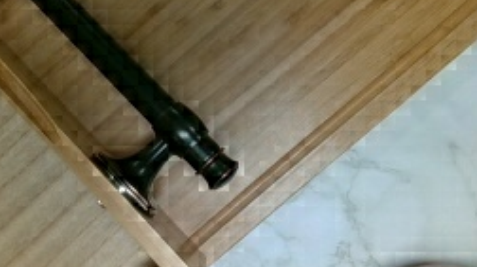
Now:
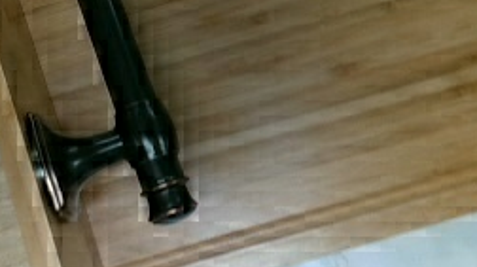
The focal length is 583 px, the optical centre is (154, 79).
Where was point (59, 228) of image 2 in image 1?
[152, 221]
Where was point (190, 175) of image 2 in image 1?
[223, 144]
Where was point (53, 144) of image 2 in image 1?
[120, 166]
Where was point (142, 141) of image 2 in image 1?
[181, 136]
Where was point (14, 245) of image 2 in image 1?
[115, 251]
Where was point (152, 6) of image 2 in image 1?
[134, 30]
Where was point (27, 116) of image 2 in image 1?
[94, 156]
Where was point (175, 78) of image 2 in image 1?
[175, 77]
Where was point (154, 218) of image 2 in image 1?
[213, 186]
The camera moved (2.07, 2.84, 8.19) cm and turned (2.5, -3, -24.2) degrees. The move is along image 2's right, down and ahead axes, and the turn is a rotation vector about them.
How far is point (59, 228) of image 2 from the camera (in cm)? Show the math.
In image 1: (152, 221)
Lens distortion: small
Without the rotation = (152, 221) rotated by (-2.5, 3, 24.2) degrees = (118, 240)
Disparity in x = 118 - 59 = 59 px
Pixels from centre = 118 - 154 = -36 px
Depth = (focal length * move right - pixels from centre * move ahead) / disparity = (583 * 2.07 - (-36) * 8.19) / 59 = (1206.81 - (-294.84)) / 59 = 1501.65 / 59 = 25.5 cm
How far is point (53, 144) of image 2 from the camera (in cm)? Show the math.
In image 1: (120, 166)
Lens distortion: small
Without the rotation = (120, 166) rotated by (-2.5, 3, 24.2) degrees = (111, 176)
Disparity in x = 111 - 53 = 58 px
Pixels from centre = 111 - 154 = -43 px
Depth = (focal length * move right - pixels from centre * move ahead) / disparity = (583 * 2.07 - (-43) * 8.19) / 58 = (1206.81 - (-352.17)) / 58 = 1558.98 / 58 = 26.9 cm
